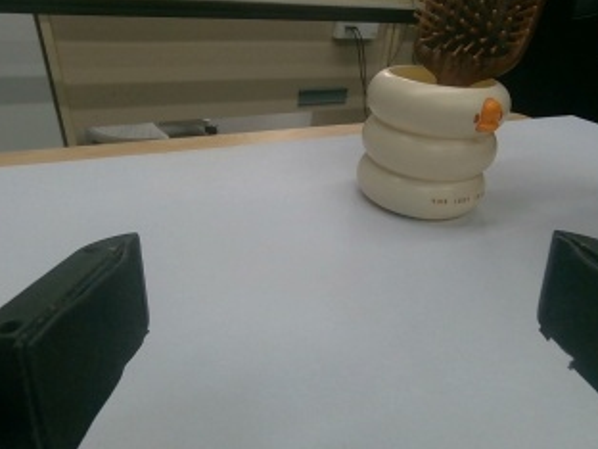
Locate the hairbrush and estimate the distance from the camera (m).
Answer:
[470, 33], 0.290 m

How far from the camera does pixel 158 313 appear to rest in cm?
21.6

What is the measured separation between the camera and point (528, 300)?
24.4 cm

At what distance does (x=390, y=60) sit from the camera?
5.333 ft

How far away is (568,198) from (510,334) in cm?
21.6

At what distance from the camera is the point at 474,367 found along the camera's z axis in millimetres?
198

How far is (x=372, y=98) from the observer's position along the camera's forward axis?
303 mm

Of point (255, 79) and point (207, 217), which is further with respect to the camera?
point (255, 79)

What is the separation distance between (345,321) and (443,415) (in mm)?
65

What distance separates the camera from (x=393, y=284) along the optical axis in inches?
9.79

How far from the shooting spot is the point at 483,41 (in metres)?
0.288

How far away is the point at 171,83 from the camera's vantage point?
1.357 metres

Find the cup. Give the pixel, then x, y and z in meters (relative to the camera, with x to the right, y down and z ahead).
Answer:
(430, 144), at (0.091, -0.055, 0.288)

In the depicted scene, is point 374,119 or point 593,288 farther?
point 374,119

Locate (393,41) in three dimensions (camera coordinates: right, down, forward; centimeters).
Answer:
(36.4, -70.3, 158.7)

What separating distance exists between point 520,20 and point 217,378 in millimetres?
297

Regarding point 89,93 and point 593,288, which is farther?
point 89,93

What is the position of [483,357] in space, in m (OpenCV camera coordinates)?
(0.091, 0.065, 0.204)

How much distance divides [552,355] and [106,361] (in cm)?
21.3
